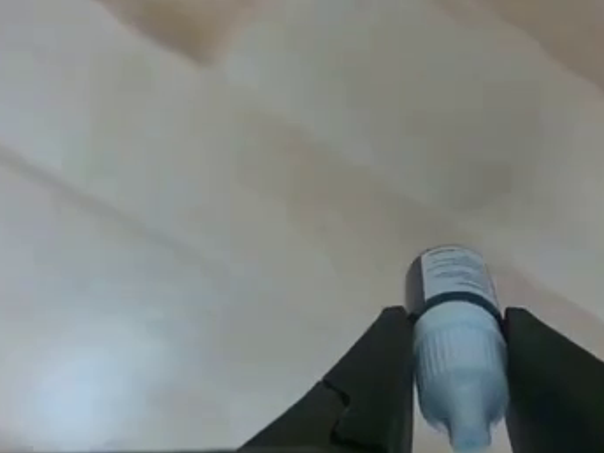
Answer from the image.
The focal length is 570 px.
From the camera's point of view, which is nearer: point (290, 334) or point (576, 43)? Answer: point (576, 43)
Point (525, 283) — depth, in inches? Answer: ~5.3 inches
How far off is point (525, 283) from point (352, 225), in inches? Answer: ~1.8 inches
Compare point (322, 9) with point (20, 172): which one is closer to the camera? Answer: point (322, 9)
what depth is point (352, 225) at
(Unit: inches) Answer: ~5.4 inches
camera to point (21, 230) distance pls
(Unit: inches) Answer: ~6.2 inches
